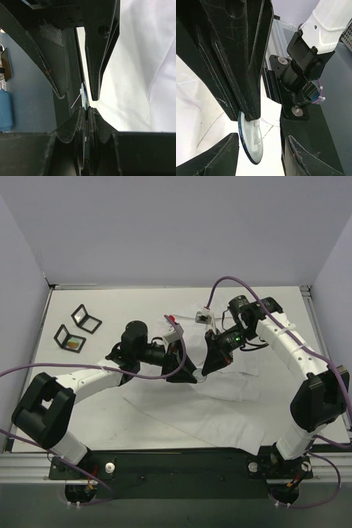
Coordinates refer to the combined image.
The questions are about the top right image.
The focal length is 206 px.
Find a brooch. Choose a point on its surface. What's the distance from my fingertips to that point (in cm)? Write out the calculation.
Where the fingertips would meet: pixel (260, 139), depth ≈ 14.9 cm
Brooch: pixel (250, 143), depth ≈ 13.8 cm
Ahead = object depth − fingertip depth = 13.8 − 14.9 = -1.1 cm
Right of the fingertips ≈ -0.6 cm
Down from the fingertips ≈ 0.2 cm
Total distance = √(ahead² + right² + down²) = √((-1.1)² + (-0.6)² + 0.2²) = 1.3 cm
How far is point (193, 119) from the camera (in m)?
0.334
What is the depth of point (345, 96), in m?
0.611
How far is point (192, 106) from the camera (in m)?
0.343
